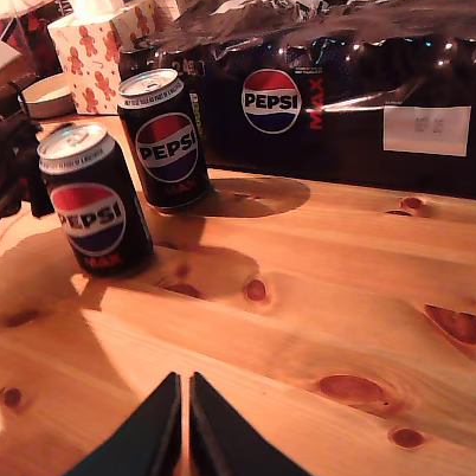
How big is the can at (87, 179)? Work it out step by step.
Real size ~ 12.4 cm
Edge pixels: (68, 124), (120, 274)
Size in the image = sqrt((120 - 68)**2 + (274 - 124)**2) = 159 px
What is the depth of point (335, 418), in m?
0.29
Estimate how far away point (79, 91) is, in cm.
76.6
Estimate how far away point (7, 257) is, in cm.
52.0
